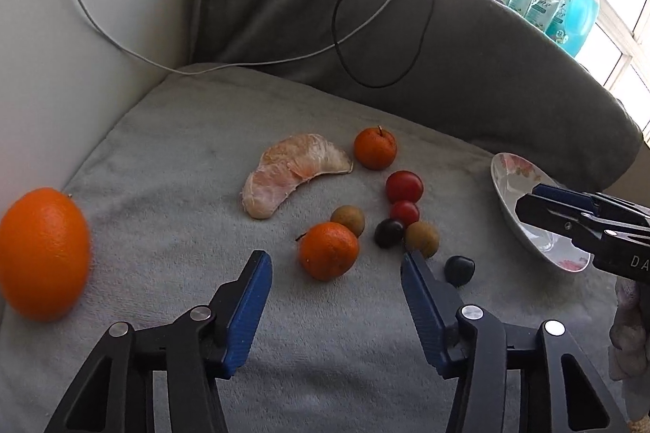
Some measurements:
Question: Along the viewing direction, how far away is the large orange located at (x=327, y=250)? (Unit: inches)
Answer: 6.5 in.

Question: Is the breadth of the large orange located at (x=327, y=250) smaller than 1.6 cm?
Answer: No.

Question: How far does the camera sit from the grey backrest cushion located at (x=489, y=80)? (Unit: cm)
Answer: 33.7 cm.

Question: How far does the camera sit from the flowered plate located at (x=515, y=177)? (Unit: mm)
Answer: 330 mm.

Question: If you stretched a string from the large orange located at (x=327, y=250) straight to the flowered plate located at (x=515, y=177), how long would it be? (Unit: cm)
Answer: 29.2 cm.

